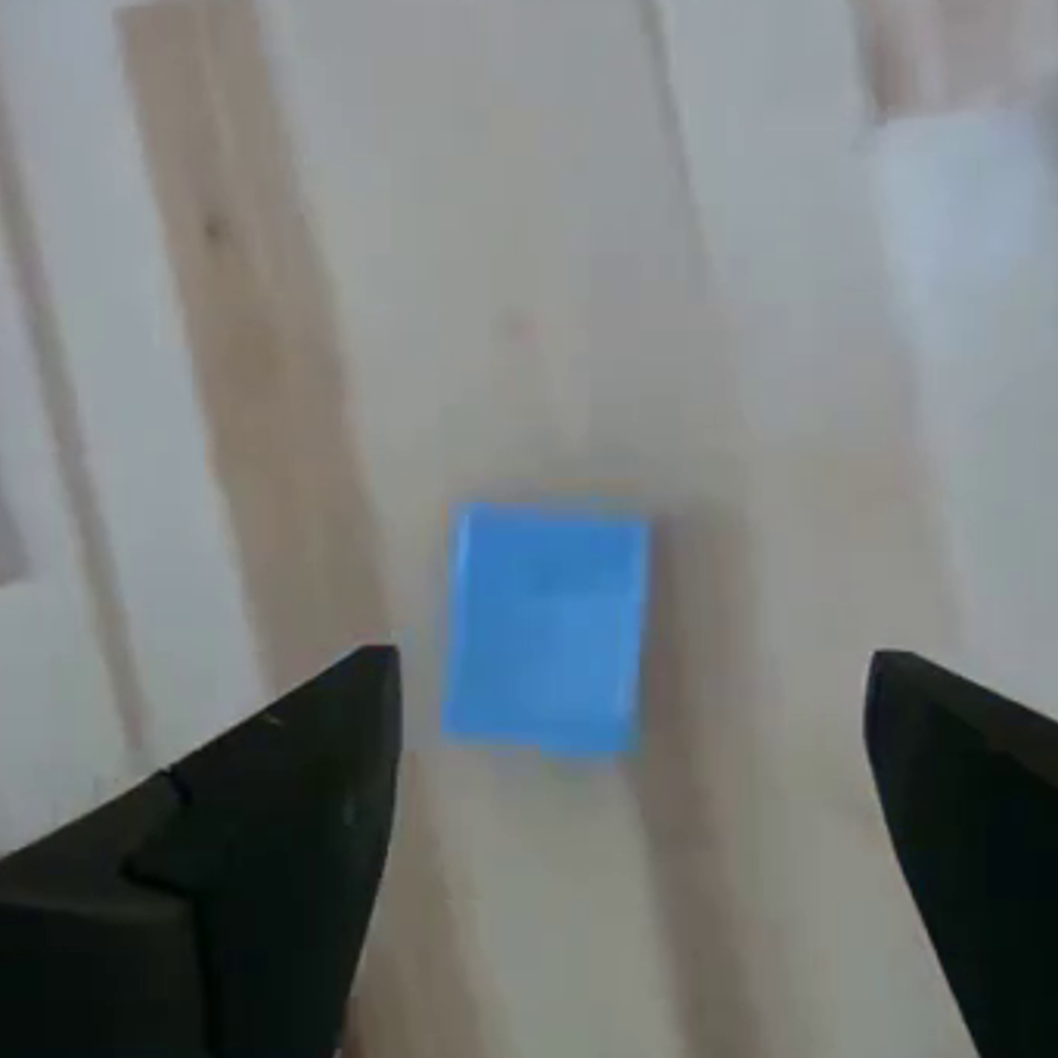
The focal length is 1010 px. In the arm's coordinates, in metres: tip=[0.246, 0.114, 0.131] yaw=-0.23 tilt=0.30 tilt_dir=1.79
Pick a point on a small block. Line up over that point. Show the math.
Small block: at (553, 628)
Going straight down, the gripper lands at: (661, 541)
Error right in the image ≈ -0.024 m
Error up in the image ≈ -0.017 m
Image right, in the arm's axes = (cos(yaw), sin(yaw)) = (cos(-0.23), sin(-0.23)) = (0.974, -0.228)
Image up, in the arm's axes = (-sin(yaw), cos(yaw)) = (0.228, 0.974)
Move = error right · image right + error up · image up = -0.024 · (0.974, -0.228) + (-0.017) · (0.228, 0.974) = (-0.027, -0.011) m
New position = tip + move = (0.246, 0.114) + (-0.027, -0.011) = (0.219, 0.103) m
Length of the move = √((-0.027)² + (-0.011)²) = 0.029 m
Lined up before moving (within 0.02 m)? 0.029 ≥ 0.02, so no
